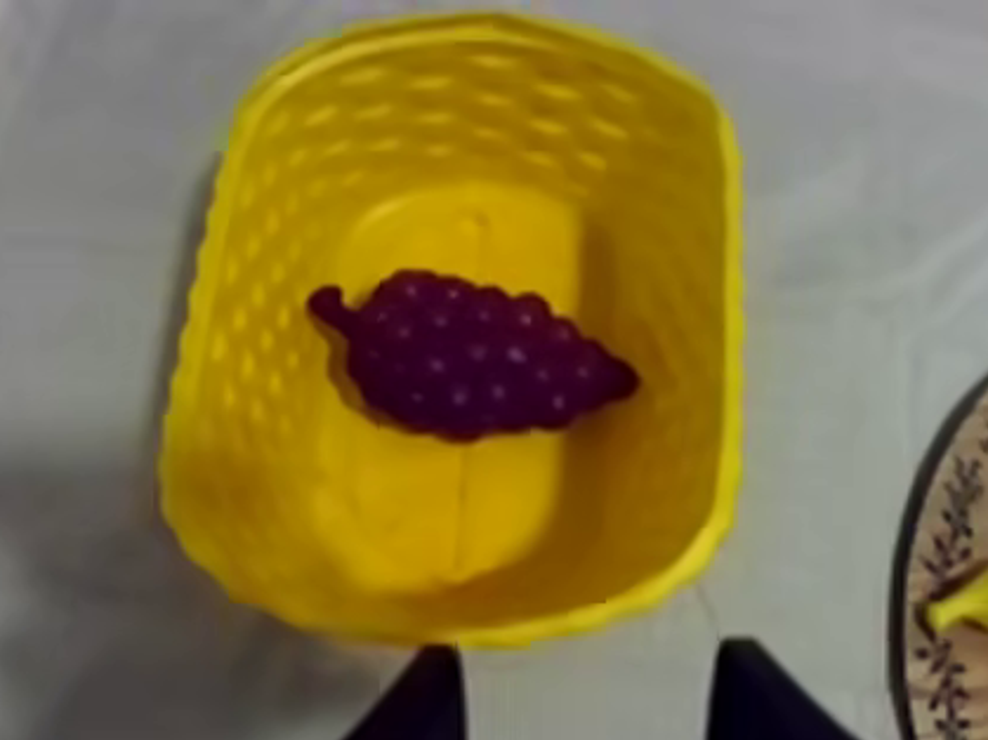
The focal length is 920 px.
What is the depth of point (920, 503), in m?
0.41
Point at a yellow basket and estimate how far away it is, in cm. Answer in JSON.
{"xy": [489, 149], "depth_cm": 39.0}
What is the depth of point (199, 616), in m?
0.37
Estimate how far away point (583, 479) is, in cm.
39.2
